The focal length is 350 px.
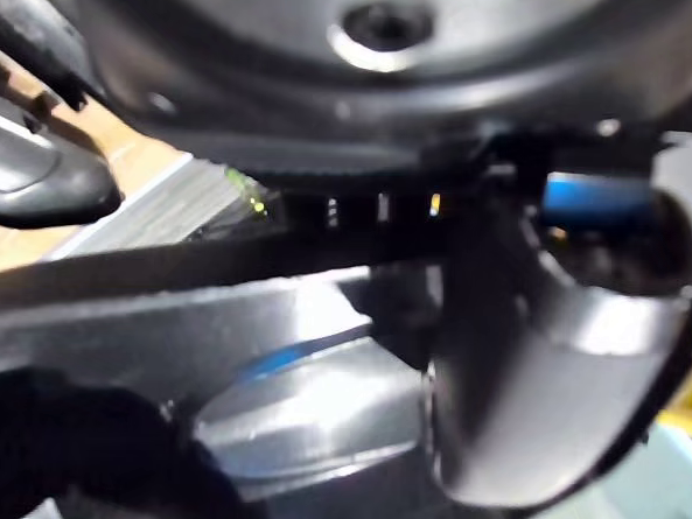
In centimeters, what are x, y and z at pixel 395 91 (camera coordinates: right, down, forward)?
(0.6, -2.0, 4.4)

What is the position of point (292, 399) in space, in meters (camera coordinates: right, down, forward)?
(-0.016, 0.043, 0.105)

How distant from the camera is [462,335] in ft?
0.220

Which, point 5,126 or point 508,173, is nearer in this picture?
point 508,173

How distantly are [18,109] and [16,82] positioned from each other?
0.022 m

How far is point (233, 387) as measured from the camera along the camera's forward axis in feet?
0.414

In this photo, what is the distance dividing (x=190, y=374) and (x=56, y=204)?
0.373 metres

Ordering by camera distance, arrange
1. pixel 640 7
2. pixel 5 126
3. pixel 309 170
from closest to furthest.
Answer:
pixel 640 7 < pixel 309 170 < pixel 5 126

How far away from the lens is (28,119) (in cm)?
32.1

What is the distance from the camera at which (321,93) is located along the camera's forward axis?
0.146 feet

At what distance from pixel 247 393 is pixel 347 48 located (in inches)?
4.83

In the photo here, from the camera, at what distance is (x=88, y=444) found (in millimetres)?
112

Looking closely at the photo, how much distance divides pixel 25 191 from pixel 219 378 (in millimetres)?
363

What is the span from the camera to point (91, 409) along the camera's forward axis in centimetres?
11.6

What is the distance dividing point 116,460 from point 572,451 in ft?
0.464

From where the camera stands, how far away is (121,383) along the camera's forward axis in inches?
4.74

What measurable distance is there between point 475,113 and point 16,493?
0.164 metres

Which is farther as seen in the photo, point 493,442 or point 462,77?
point 493,442

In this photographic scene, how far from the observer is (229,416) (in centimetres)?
15.0

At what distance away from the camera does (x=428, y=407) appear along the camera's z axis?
0.093 meters

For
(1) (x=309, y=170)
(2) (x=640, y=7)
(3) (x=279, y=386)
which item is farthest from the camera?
(3) (x=279, y=386)

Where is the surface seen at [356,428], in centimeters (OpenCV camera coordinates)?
(0.4, 6.1, 12.2)

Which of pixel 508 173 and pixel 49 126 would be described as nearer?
pixel 508 173
